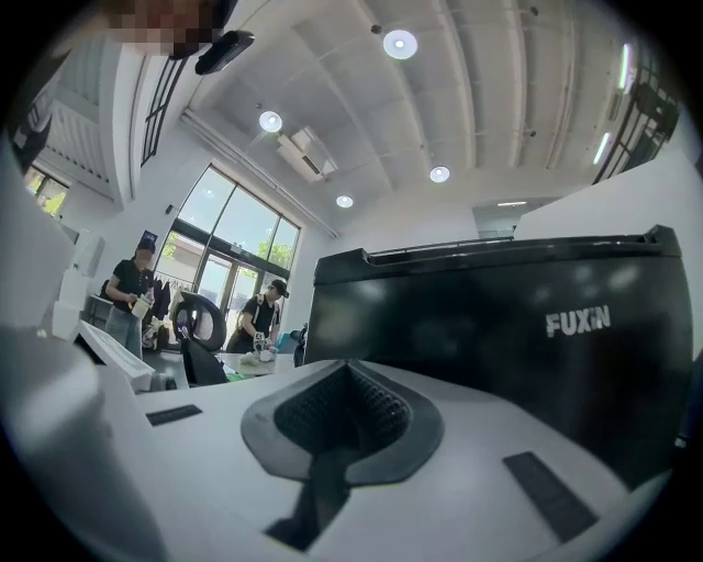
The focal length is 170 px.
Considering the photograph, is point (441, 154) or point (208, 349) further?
point (441, 154)

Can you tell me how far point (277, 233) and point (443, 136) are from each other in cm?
609.3

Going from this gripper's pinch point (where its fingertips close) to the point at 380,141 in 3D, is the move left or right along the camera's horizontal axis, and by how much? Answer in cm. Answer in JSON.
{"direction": "right", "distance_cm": 92.7}

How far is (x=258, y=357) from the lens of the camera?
1.449m

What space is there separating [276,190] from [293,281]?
3.010m

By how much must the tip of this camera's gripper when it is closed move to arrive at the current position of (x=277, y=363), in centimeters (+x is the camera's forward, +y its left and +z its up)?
(138.8, 72.7, -80.6)

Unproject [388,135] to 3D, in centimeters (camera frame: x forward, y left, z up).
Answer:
(386.6, -112.0, 419.6)

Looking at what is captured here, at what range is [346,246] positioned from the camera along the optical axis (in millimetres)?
6366

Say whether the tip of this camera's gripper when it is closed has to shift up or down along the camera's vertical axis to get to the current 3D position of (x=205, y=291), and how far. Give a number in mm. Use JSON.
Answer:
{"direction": "down", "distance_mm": 239}

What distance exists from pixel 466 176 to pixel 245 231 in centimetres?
736.9

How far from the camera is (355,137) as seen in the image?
3.977 m

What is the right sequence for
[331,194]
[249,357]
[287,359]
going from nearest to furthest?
[249,357], [287,359], [331,194]

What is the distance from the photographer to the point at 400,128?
3.632 meters

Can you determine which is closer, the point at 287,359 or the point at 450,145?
the point at 287,359

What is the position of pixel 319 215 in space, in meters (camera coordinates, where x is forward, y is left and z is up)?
(6.110, 1.188, 2.462)

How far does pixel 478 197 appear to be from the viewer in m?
4.202

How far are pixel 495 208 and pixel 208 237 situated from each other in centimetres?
819.9

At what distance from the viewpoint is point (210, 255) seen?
11.080 ft

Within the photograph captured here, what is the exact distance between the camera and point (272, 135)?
356.1cm

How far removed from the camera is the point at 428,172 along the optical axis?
4.746 meters

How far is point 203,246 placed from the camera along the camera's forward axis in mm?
3214

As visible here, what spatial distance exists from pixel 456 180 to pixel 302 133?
16.544 ft

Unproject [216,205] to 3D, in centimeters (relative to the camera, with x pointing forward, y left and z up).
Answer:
(346.5, 350.6, 194.2)

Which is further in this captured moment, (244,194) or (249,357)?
(244,194)

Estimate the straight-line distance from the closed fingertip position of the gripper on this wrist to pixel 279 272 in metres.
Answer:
5.604

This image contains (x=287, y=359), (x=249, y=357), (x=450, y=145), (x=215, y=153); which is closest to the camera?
(x=249, y=357)

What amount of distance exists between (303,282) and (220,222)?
10.512ft
